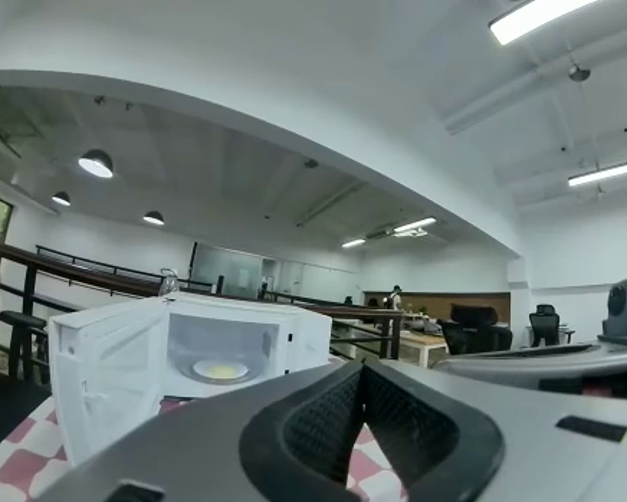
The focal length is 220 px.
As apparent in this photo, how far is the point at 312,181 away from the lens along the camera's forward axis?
4.476 m

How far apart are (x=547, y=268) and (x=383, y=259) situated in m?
4.023

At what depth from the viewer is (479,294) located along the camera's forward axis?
3910 millimetres

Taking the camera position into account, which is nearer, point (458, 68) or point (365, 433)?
point (365, 433)

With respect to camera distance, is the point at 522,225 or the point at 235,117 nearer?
the point at 235,117

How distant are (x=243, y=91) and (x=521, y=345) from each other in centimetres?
564.3

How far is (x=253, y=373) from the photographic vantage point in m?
0.613

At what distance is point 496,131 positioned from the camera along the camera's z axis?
7.104ft

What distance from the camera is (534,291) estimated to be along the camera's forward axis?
2895mm

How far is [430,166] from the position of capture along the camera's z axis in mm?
2103

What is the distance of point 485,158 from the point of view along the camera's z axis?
2720 mm

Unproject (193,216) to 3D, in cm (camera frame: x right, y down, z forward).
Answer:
(-317.4, -89.3, 552.5)

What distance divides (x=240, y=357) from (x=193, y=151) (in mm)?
4472

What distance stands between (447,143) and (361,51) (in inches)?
62.65

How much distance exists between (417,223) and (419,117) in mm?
2630

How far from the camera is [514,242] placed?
2.957 m

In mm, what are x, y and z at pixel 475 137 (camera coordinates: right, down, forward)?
(2298, -1710, 2412)

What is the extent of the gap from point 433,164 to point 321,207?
3.264 metres

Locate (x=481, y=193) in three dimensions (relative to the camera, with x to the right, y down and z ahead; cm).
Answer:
(244.5, -88.0, 256.7)

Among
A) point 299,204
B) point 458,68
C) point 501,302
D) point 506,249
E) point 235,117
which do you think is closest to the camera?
point 235,117

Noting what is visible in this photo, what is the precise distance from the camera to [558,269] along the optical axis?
8.147ft

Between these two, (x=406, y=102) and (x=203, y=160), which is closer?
(x=406, y=102)

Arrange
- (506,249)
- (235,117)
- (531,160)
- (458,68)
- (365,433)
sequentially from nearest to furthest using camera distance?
(365,433) → (235,117) → (458,68) → (531,160) → (506,249)
